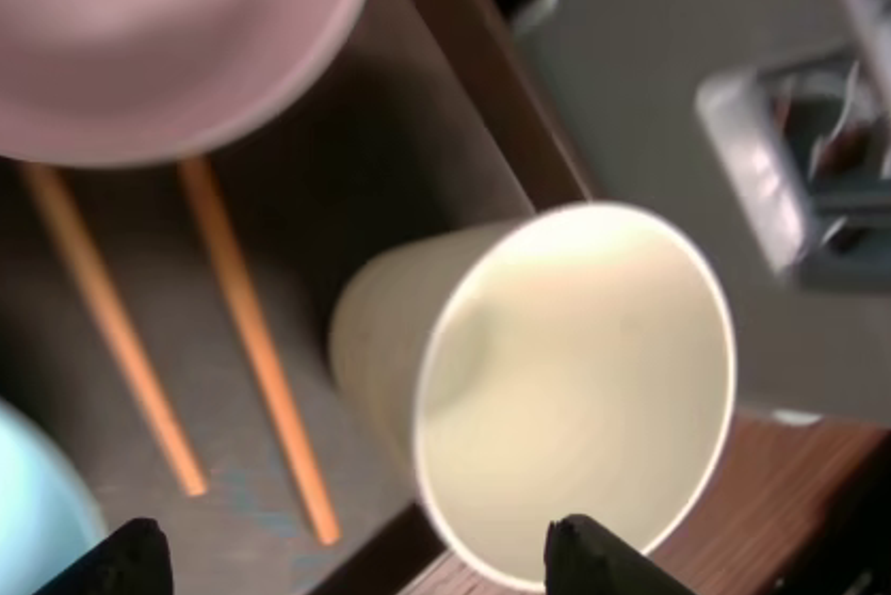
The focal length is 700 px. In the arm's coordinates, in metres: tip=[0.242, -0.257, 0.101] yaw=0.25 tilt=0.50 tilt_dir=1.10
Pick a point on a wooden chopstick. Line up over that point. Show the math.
Wooden chopstick: at (60, 214)
Going straight down, the gripper lands at: (221, 398)
Offset right in the image ≈ -0.040 m
Offset up in the image ≈ 0.050 m
Image right, in the arm's axes = (cos(yaw), sin(yaw)) = (cos(0.25), sin(0.25)) = (0.969, 0.247)
Image up, in the arm's axes = (-sin(yaw), cos(yaw)) = (-0.247, 0.969)
Move = offset right · image right + offset up · image up = -0.040 · (0.969, 0.247) + 0.050 · (-0.247, 0.969) = (-0.051, 0.039) m
Goal = tip + move = (0.242, -0.257) + (-0.051, 0.039) = (0.191, -0.218) m
Length of the move = √((-0.051)² + 0.039²) = 0.064 m
Lined up already (within 0.02 m)? 0.064 ≥ 0.02, so no
